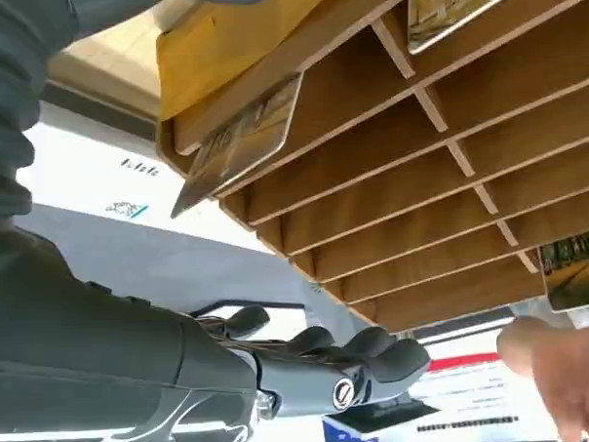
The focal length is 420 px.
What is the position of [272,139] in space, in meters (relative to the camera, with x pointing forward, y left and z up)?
(0.122, 0.006, 0.023)

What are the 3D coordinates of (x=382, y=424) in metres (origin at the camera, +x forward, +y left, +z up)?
(1.251, -0.268, -0.619)

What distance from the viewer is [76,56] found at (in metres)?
0.211

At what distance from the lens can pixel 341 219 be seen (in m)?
0.197

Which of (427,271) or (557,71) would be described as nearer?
(557,71)

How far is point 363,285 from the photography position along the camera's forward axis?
0.776ft

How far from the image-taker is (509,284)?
21.3 cm

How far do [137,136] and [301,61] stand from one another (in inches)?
5.28

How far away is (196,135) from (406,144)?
0.082 metres

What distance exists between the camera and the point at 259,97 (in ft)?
0.492

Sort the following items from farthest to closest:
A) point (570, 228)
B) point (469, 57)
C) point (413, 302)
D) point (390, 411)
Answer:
point (390, 411) > point (413, 302) > point (570, 228) > point (469, 57)

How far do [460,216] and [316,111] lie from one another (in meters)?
0.080

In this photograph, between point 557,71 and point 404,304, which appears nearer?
point 557,71

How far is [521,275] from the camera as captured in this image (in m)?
0.210

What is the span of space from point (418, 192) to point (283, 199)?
0.195ft

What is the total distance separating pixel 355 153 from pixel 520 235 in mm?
87

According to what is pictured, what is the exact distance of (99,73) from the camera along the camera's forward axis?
0.223 m

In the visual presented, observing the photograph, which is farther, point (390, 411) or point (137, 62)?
point (390, 411)

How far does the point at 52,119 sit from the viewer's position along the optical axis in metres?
0.208

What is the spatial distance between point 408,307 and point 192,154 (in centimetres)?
15.1

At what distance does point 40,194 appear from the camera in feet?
0.848

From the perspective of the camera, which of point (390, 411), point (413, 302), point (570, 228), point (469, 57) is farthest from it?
point (390, 411)

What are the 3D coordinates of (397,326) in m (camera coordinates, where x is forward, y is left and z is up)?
(0.249, -0.062, -0.063)
